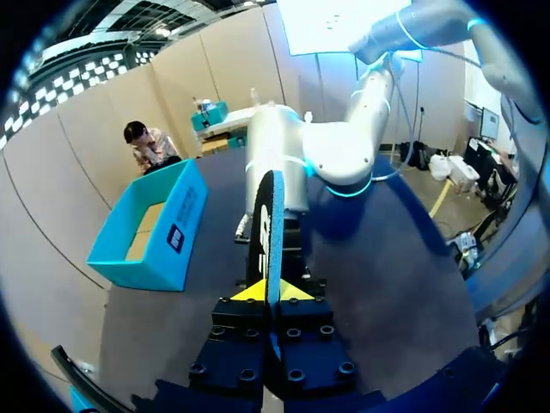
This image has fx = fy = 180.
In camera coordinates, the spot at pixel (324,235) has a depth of 39.6 centimetres.
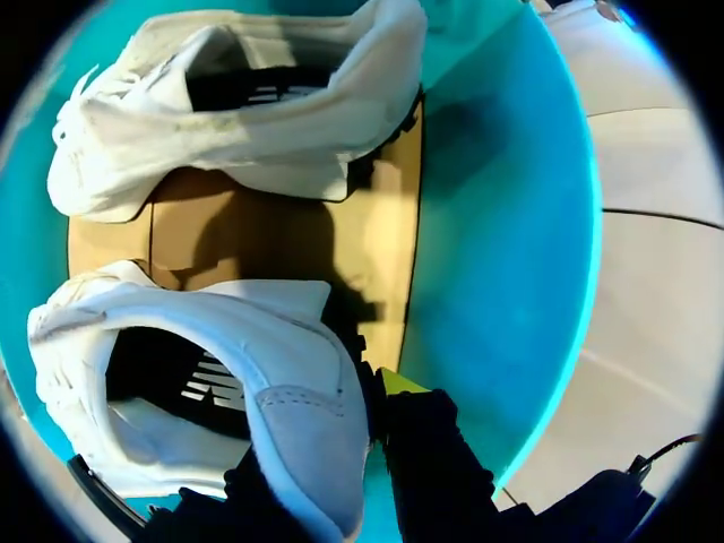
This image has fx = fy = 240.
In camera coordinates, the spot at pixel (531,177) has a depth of 7.5 centimetres.
